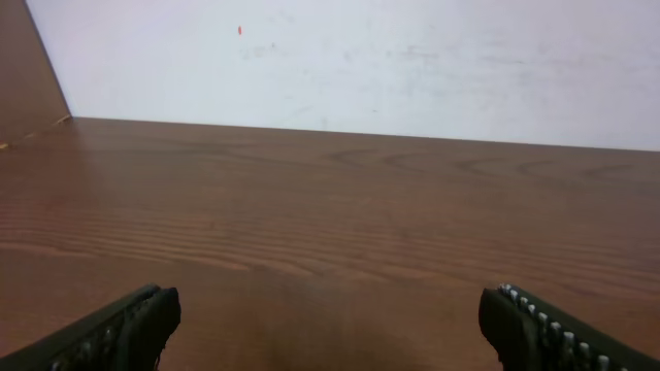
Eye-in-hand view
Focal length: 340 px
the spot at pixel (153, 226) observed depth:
15 inches
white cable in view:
no
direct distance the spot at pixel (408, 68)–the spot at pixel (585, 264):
15 inches
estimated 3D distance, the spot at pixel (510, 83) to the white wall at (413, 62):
7 inches
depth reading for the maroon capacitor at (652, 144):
no maroon capacitor in this image
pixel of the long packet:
can't see any long packet
